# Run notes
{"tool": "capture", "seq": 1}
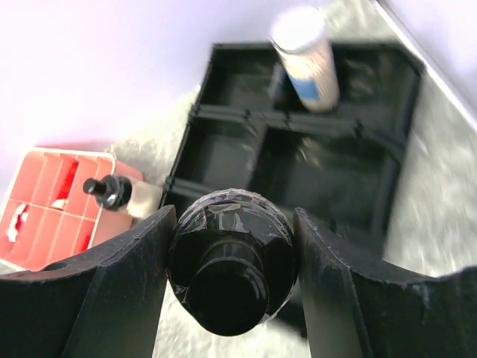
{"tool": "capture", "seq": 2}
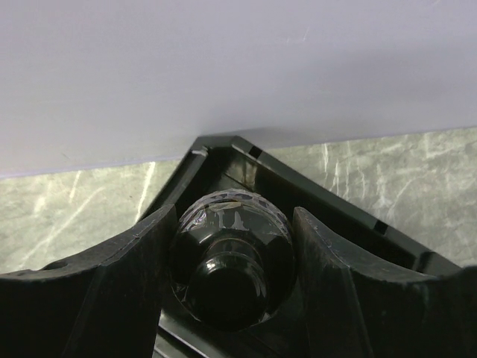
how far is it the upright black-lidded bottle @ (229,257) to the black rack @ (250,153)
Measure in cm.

9.9

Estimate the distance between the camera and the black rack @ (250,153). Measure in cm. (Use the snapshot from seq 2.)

18.9

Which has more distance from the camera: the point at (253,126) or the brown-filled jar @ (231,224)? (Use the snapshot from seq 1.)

point at (253,126)

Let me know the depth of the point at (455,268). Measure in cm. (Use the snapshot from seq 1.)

33.0

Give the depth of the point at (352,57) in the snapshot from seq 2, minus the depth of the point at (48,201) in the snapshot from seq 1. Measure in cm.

-41.5

